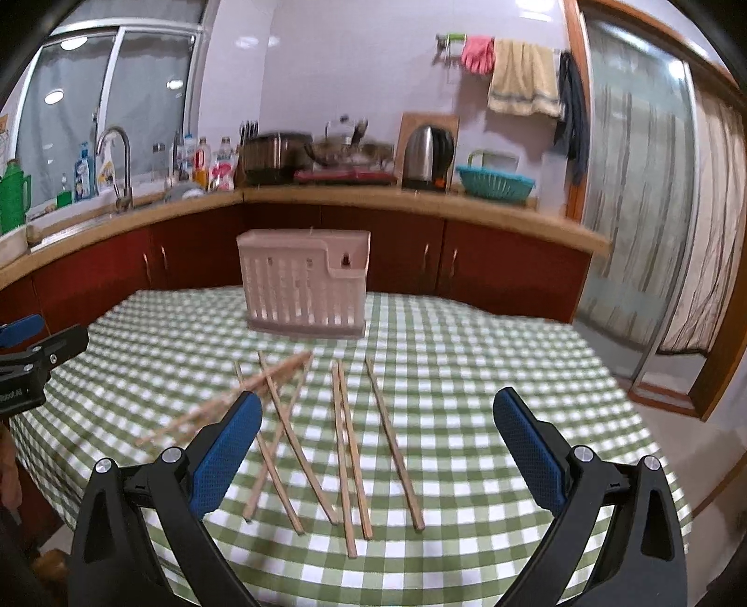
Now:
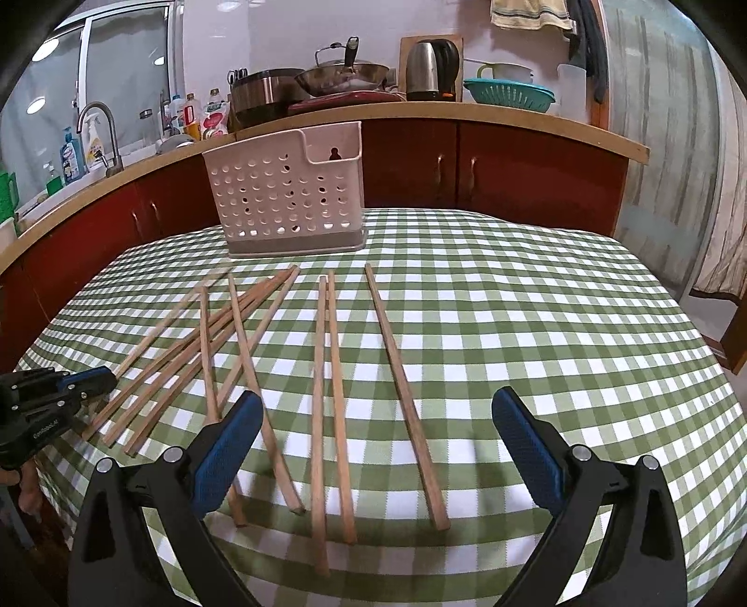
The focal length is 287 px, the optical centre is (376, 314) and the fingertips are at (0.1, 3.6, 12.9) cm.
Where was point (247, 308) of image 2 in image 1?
[277, 383]
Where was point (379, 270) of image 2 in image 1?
[375, 361]
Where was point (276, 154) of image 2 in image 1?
[302, 258]
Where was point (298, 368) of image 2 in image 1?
[324, 434]
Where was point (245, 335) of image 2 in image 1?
[283, 407]
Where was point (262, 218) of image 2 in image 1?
[284, 307]
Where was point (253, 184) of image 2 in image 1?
[280, 279]
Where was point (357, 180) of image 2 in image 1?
[363, 287]
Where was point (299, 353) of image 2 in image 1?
[323, 424]
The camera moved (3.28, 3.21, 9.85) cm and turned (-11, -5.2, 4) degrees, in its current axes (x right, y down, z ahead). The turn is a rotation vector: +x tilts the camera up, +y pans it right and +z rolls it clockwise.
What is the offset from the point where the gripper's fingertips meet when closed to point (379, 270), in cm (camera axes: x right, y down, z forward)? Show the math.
In image 1: (375, 361)
Lens distortion: small
Corrected for the turn = (375, 361) rotated by (11, 5.2, -4) degrees = (402, 305)
Parallax in y = 305 - 270 = 35 px
Pixels from centre = 305 - 314 = -9 px
Depth = (focal length × move down - pixels from centre × move ahead) / parallax = (287 × 3.21 - (-9) × 9.85) / 35 = (921.27 - (-88.65)) / 35 = 1009.92 / 35 = 28.9 cm
Right of the camera = (x - centre x) × depth / focal length = (379 - 376) × 28.9 / 287 = 0.3 cm
Down from the camera = (y - centre y) × depth / focal length = (270 - 314) × 28.9 / 287 = -4.4 cm
From the fingertips = (right, down, depth) - fingertips = (0.3, -4.4, 28.9) - (0.1, 3.6, 12.9) = (0.2, -8.0, 16.0) cm
Between the fingers? no
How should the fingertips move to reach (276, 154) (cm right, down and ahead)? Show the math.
In image 1: (302, 258)
Lens distortion: too large to triangulate
Depth ≈ 24.9 cm
Right of the camera ≈ -10.3 cm
Down from the camera ≈ -16.6 cm
From the fingertips = (right, down, depth) - fingertips = (-10.3, -16.6, 24.9) - (0.1, 3.6, 12.9) = (-10.4, -20.2, 12.0) cm
Between the fingers? no
